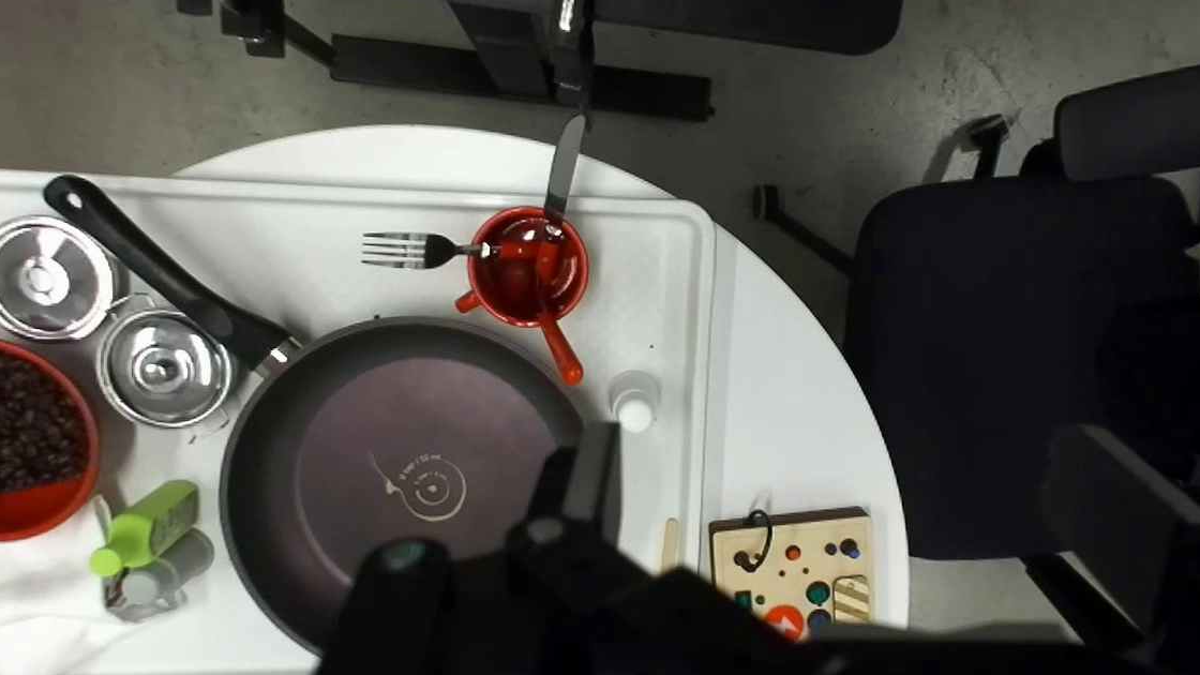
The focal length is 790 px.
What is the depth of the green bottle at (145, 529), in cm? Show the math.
Real span ~ 4.1 cm
Opposite edges: (129, 507), (161, 551)
Span in pixels = sqrt((161 - 129)**2 + (551 - 507)**2) = 54 px
Distance = focal length * real span / span in pixels = 790 * 4.1 / 54 = 60.0 cm
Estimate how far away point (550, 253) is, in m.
0.613
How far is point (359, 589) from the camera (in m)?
0.101
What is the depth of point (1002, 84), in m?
1.458
